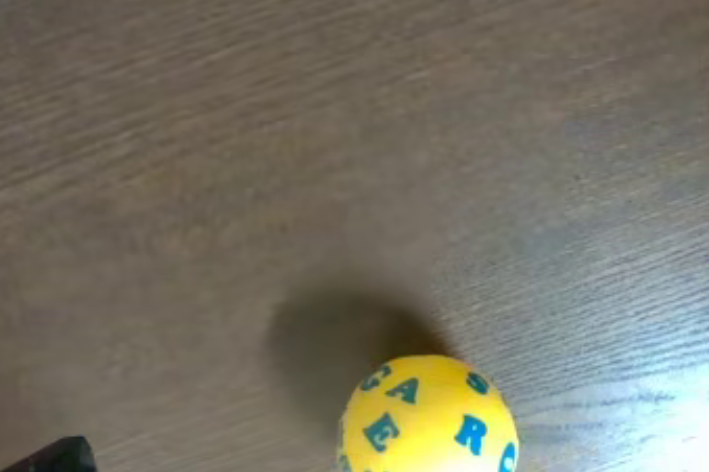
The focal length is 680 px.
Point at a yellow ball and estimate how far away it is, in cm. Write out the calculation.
Position in the image: (427, 439)
Opposite edges: (339, 445), (517, 445)
Size in pixels = 517 - 339 = 178 px
Actual size ≈ 6.3 cm
Distance from the camera = focal length × actual size / size in pixels = 680 × 6.3 / 178 = 24.1 cm
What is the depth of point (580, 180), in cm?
28.1
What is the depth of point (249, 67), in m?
0.26
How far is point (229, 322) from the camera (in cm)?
27.5
